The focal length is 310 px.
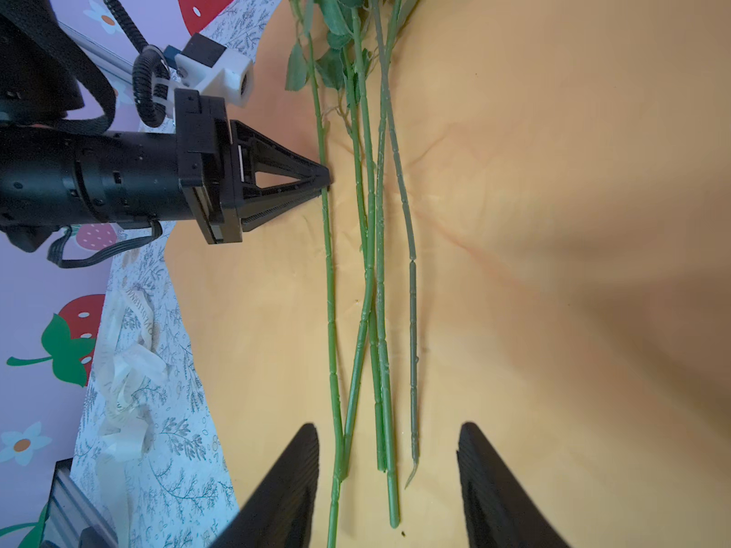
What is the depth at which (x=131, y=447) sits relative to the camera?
0.392m

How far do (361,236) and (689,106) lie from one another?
19.1 cm

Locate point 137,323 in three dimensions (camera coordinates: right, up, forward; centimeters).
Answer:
(-34.3, -6.9, 49.5)

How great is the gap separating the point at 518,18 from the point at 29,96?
27.8cm

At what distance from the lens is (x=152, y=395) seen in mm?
424

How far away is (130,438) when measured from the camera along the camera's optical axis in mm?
393

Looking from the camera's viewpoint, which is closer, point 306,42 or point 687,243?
point 687,243

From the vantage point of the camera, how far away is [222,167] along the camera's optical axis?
0.203 meters

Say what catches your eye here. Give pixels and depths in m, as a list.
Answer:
- crumpled cream printed ribbon (125, 376): 0.445 m

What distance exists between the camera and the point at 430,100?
8.57 inches

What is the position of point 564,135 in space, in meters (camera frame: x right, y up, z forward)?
(0.110, 0.072, 0.159)

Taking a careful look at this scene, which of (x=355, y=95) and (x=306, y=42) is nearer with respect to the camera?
(x=355, y=95)

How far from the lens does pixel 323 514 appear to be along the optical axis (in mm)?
223

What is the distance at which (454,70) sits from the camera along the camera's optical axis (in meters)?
0.209

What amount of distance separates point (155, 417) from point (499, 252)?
45.0 centimetres

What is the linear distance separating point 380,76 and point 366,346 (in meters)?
0.206

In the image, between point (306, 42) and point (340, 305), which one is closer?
point (340, 305)

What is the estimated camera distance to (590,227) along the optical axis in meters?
0.146
